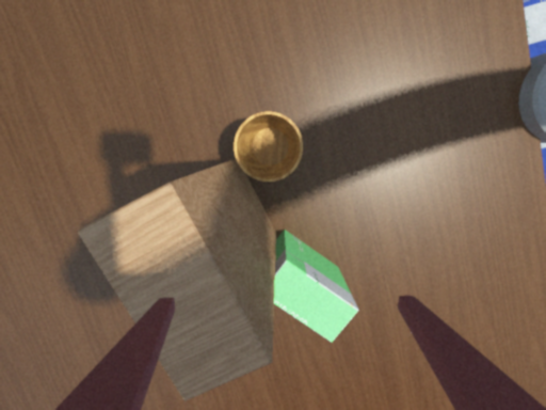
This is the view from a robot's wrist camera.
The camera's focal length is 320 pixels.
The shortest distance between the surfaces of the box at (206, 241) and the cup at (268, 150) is 0.007 metres.
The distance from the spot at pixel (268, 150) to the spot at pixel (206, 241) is 0.202 metres.
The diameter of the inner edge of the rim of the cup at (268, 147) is 0.053 metres.
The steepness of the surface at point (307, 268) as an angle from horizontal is 89 deg.
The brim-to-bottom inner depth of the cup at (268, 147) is 0.055 metres.
